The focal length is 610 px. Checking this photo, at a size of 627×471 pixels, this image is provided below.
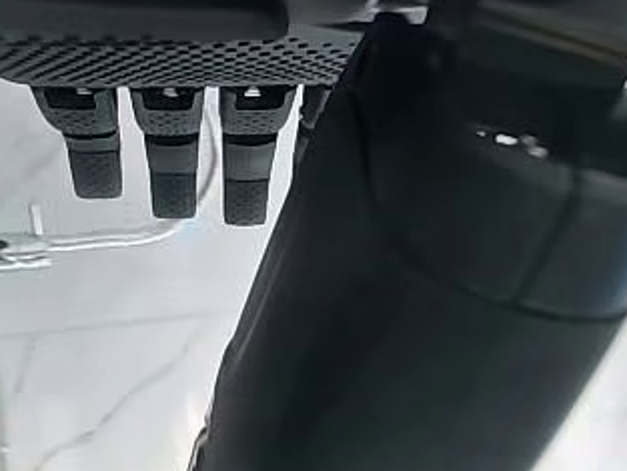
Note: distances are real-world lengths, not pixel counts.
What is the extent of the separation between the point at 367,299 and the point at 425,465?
0.82 inches

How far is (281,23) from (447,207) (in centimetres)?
2.5

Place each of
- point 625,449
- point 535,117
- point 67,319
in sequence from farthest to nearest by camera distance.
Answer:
point 625,449
point 67,319
point 535,117

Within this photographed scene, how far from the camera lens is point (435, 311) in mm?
60

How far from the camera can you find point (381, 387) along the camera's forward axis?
0.06 m

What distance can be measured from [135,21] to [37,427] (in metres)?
0.81

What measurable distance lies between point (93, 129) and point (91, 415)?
2.346 feet

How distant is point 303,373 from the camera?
65 millimetres

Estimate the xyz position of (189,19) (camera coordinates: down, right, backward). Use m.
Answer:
(-0.022, -0.013, -0.058)

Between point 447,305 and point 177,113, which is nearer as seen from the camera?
point 447,305

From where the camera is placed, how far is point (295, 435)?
68mm

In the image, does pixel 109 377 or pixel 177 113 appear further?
pixel 109 377

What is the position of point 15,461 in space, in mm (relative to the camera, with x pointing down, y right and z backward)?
(289, -381, -743)

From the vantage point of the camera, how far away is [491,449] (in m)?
0.07

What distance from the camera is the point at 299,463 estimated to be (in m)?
0.07

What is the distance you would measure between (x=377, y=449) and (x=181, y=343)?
0.77 m

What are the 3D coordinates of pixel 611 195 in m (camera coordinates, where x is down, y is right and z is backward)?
(-0.003, 0.024, -0.054)

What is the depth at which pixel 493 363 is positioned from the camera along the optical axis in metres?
0.06

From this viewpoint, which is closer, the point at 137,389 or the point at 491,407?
the point at 491,407

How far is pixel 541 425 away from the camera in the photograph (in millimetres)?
67

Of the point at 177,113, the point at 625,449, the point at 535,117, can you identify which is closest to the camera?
the point at 535,117

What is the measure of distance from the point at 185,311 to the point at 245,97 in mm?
691

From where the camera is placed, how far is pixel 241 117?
0.485ft
